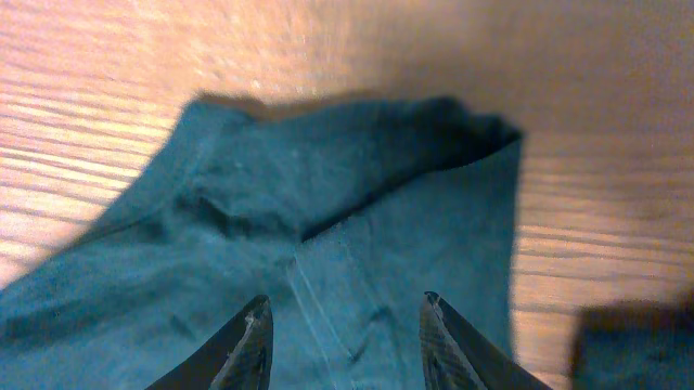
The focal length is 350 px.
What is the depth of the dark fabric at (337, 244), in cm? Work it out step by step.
Actual span ≈ 21.4 cm
Edge pixels: (70, 247), (511, 243)
Apparent span = √((511 - 70)² + (247 - 243)²) = 441 px
Distance from the camera = focal length · actual span / apparent span = 350 · 21.4 / 441 = 17.0 cm
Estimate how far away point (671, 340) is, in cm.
16.1
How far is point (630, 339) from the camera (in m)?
0.163
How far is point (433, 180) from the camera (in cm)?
16.3
